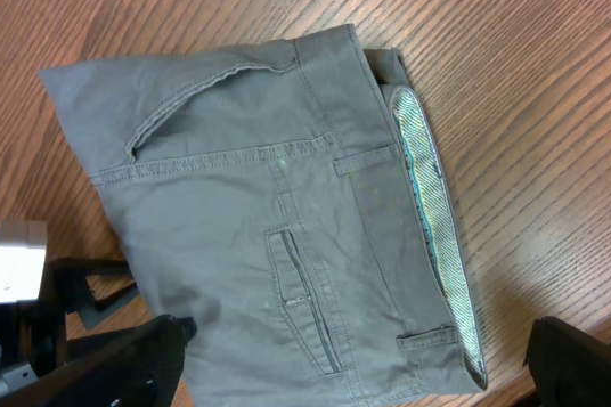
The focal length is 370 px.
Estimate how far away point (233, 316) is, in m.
0.32
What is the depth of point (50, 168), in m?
0.34
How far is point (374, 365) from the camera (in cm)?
31.4
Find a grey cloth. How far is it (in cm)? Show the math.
Location: (234, 143)
Edges: (128, 261), (412, 195)
Span in the image = sqrt((412 - 128)^2 + (261 - 195)^2) = 292 px
Actual span: about 25.1 cm
Depth = focal length * actual span / span in the image = 370 * 25.1 / 292 = 31.8 cm
